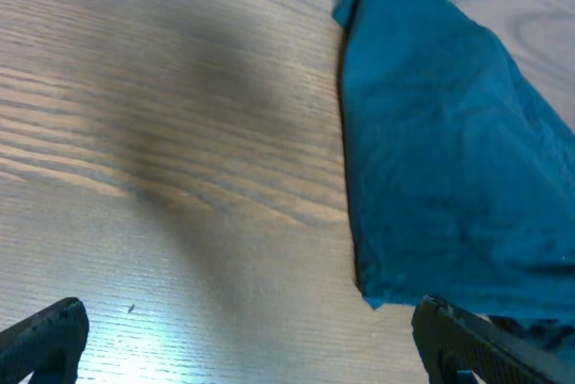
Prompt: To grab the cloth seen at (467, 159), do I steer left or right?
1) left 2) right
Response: 2

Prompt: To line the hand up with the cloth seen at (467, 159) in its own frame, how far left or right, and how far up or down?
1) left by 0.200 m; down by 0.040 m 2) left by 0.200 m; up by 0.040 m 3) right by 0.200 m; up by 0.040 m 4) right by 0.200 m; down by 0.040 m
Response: 4

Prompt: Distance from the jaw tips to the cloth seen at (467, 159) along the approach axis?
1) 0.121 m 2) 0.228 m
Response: 2

